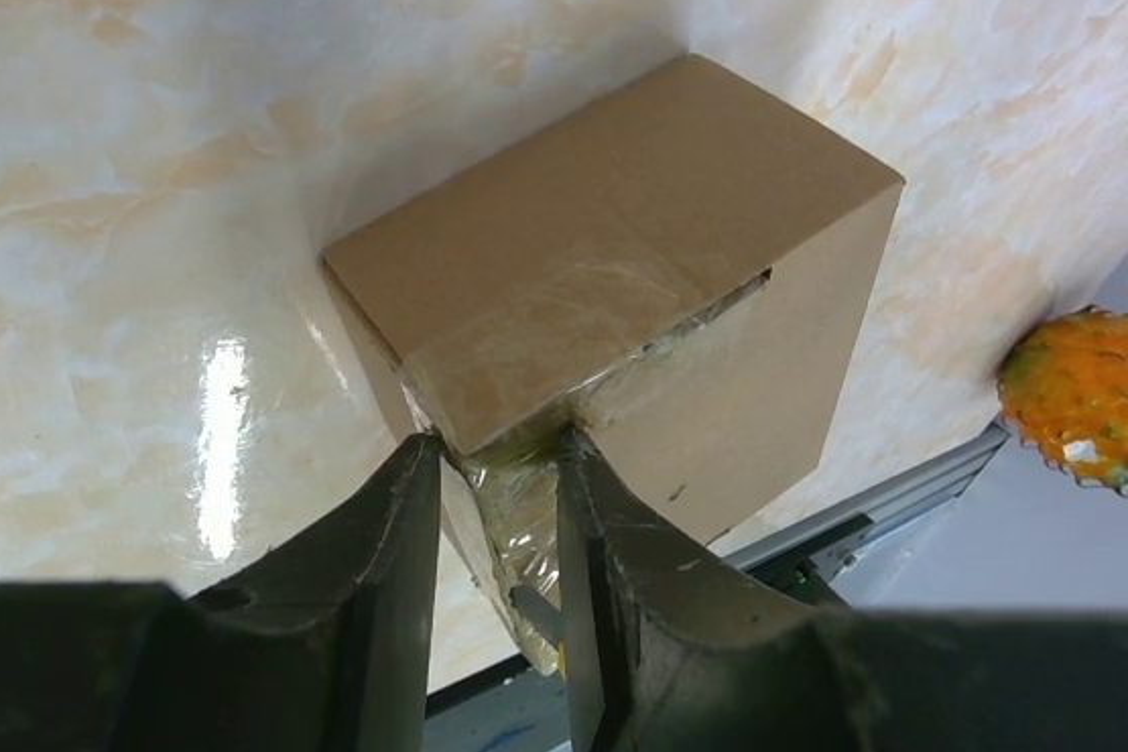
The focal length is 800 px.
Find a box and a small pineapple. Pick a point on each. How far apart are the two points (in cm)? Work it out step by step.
Box: pixel (692, 224), depth ~ 15.1 cm
Small pineapple: pixel (1061, 381), depth ~ 48.5 cm
Gap across the image ~ 31.9 cm
Depth gap = 48.5 - 15.1 = 33.4 cm
Total distance = sqrt(gap across the image**2 + depth gap**2) = sqrt(31.9**2 + 33.4**2) = 46.2 cm
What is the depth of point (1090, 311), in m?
0.509
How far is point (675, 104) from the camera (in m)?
0.172
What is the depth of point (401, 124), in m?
0.156
